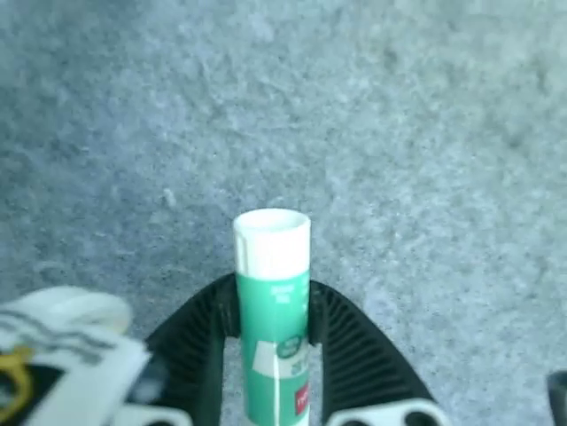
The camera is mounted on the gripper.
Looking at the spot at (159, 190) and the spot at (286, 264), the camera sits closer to the spot at (286, 264).
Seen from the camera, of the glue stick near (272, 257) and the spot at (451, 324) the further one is the spot at (451, 324).
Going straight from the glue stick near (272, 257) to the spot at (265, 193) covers five centimetres.
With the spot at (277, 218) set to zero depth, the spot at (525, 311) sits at six centimetres.
